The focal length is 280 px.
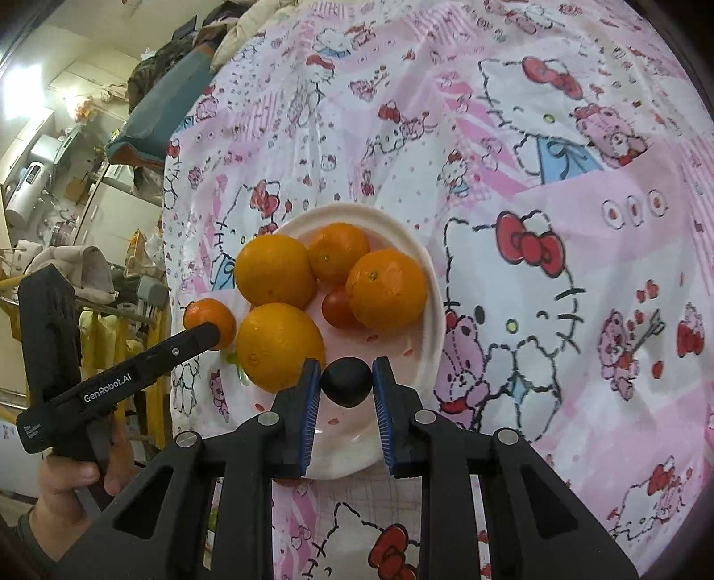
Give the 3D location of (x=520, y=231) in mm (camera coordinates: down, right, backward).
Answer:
(-37, 99, -131)

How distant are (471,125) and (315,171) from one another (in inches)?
5.65

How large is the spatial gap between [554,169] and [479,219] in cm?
6.6

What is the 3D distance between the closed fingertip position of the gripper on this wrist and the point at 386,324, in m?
0.031

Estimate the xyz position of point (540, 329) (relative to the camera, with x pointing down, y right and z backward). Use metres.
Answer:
(0.017, 0.101, -0.117)

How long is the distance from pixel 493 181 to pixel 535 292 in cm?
7.3

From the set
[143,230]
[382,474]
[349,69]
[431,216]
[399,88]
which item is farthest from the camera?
[143,230]

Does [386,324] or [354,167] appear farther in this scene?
[354,167]

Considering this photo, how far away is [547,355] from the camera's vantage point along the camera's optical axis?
0.364 feet

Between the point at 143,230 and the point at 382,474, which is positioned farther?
the point at 143,230

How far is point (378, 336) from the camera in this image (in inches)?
6.97

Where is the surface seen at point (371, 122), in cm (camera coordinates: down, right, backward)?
(-16.3, 2.3, -21.9)

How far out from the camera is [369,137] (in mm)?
215

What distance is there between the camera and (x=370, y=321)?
0.462ft

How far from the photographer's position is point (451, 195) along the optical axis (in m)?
0.156

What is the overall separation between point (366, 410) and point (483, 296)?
9.9 centimetres

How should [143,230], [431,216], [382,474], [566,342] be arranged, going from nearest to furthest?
1. [566,342]
2. [382,474]
3. [431,216]
4. [143,230]

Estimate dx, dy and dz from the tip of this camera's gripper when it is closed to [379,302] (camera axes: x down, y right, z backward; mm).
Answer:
(-34, 15, -3)

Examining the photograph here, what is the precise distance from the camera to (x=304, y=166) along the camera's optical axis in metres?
0.252

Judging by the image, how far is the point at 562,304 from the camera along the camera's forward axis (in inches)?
4.37

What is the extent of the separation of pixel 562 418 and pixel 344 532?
6.48 inches

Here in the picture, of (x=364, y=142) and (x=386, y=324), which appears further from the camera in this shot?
(x=364, y=142)

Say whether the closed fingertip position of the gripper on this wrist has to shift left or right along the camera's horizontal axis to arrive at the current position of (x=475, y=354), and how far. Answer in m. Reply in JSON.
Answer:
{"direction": "right", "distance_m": 0.067}

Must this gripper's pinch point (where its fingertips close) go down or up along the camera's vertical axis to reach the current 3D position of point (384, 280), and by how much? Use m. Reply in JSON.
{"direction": "up", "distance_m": 0.044}

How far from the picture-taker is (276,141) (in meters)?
0.297

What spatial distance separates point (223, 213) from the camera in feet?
1.005

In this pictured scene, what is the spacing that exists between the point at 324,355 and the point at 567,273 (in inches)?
6.29
